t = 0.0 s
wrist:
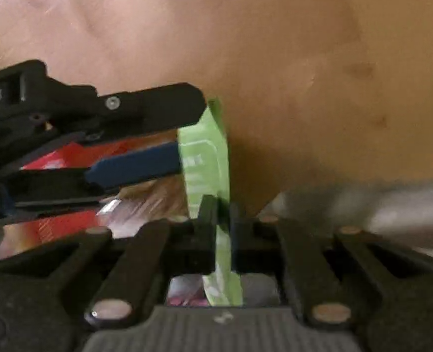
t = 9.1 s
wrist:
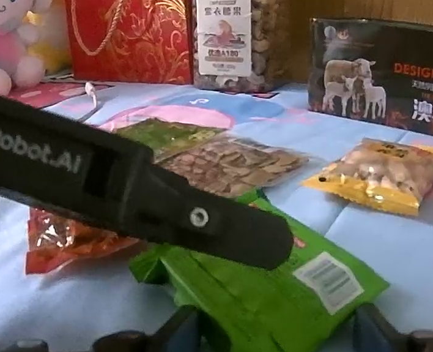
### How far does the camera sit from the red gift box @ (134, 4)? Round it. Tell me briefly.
Close to 52 cm.

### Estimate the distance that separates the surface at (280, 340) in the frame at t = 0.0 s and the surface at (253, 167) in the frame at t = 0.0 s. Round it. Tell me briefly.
It comes to 38 cm.

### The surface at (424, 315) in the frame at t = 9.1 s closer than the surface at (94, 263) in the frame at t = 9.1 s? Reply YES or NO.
YES

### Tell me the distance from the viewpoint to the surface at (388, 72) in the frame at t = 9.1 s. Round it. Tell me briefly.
Roughly 34 cm from the viewpoint.

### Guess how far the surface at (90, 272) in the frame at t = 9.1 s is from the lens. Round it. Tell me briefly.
Approximately 20 cm.

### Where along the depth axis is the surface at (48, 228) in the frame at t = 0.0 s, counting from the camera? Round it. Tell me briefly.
Close to 45 cm.

